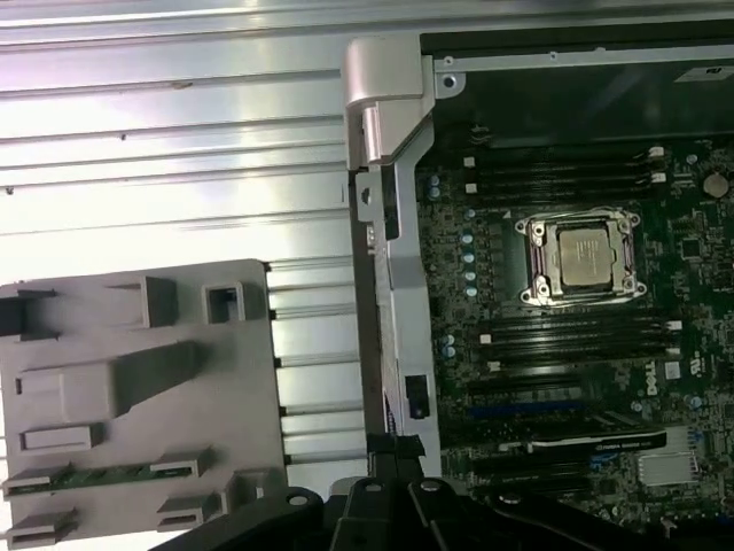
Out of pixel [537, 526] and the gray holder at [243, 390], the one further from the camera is the gray holder at [243, 390].
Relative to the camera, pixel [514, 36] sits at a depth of 21 cm.
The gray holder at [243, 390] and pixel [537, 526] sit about 30 cm from each other.
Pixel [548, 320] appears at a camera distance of 36 cm.
